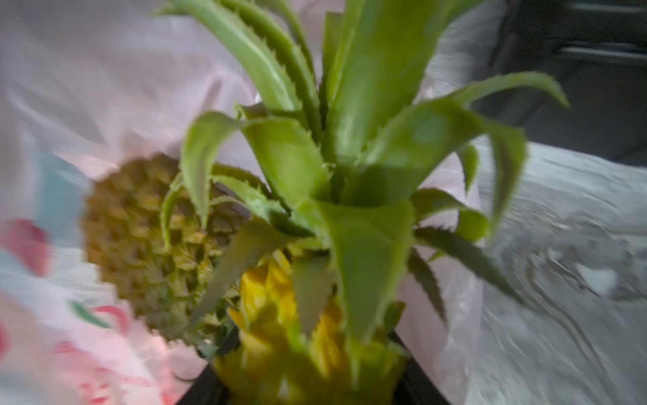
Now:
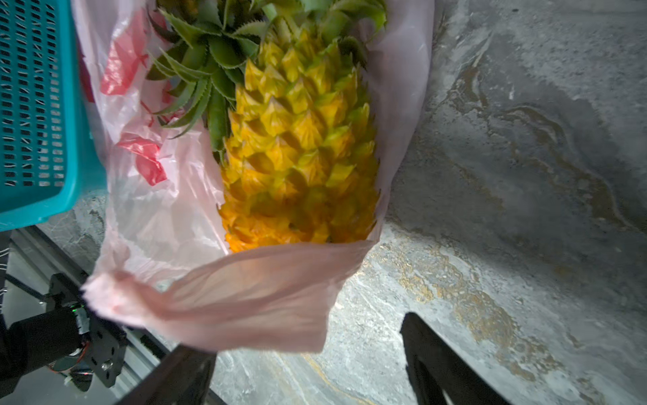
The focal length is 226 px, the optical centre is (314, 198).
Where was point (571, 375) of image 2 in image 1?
out of view
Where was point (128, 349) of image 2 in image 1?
out of view
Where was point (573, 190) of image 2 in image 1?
out of view
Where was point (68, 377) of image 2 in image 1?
out of view
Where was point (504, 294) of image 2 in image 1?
out of view
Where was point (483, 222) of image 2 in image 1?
out of view
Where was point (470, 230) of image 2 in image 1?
out of view
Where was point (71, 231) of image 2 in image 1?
out of view
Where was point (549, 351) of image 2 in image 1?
out of view
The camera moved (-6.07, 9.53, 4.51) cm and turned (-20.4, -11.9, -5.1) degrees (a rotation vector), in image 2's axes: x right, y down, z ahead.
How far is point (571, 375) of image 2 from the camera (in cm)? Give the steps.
Match in image 1: out of view, so can't triangulate
Depth by eye ≈ 13.7 cm
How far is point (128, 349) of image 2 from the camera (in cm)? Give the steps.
Match in image 1: out of view, so can't triangulate
Depth by eye ≈ 30.4 cm
